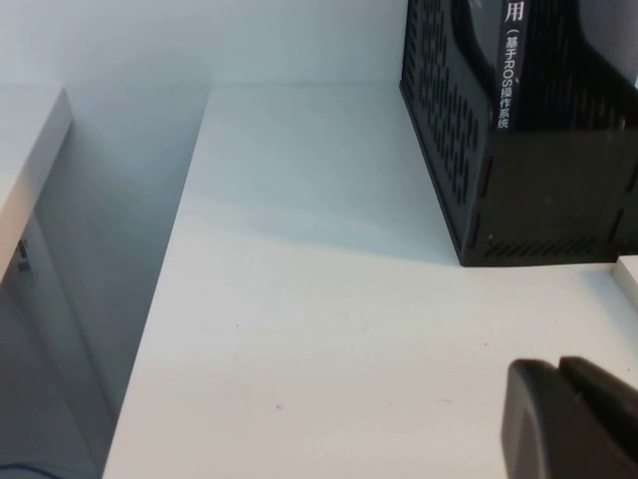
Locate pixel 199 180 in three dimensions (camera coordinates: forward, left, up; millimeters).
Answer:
(484, 93, 54)

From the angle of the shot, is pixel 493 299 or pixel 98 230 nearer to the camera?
pixel 493 299

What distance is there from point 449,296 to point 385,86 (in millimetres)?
313

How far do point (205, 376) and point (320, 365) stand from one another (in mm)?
62

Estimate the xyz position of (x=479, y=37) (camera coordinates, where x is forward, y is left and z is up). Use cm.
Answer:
(36.6, -9.9, 12.7)

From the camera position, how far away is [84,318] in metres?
0.826

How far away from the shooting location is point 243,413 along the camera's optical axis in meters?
0.305

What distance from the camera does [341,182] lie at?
477 millimetres

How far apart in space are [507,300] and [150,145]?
1.452 ft

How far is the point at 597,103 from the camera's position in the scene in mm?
403

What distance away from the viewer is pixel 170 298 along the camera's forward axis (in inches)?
14.67

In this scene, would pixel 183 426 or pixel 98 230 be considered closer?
pixel 183 426

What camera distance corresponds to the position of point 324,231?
42.6 centimetres

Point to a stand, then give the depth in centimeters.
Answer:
(478, 150), 35.9 centimeters

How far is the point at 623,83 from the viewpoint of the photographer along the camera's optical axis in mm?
372

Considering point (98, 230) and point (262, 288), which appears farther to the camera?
point (98, 230)

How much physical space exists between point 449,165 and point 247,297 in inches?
6.73

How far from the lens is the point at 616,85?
380 mm
